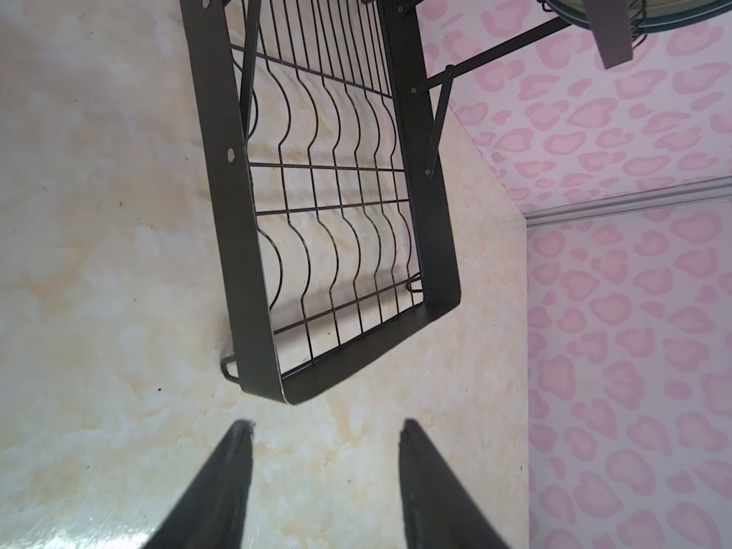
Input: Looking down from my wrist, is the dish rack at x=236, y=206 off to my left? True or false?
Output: True.
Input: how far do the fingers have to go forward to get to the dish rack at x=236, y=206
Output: 5.6 in.
